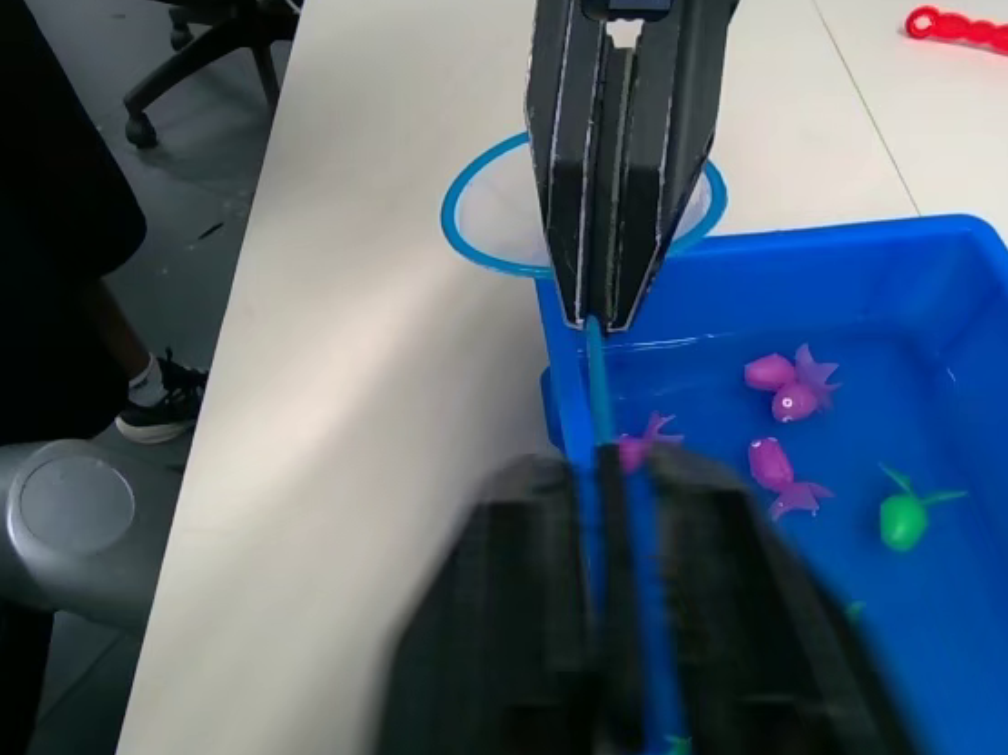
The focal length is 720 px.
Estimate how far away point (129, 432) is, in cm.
97.3
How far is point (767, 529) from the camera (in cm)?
7.5
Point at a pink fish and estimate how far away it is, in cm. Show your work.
Location: (772, 472)
Edges: (749, 455), (804, 508)
Apparent size = √((804 - 749)² + (508 - 455)²) = 76 px
Physical size ≈ 2.9 cm
Depth = focal length · physical size / apparent size = 720 · 2.9 / 76 = 27.5 cm
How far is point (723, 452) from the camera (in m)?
0.29
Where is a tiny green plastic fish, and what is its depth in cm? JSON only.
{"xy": [901, 510], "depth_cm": 26.7}
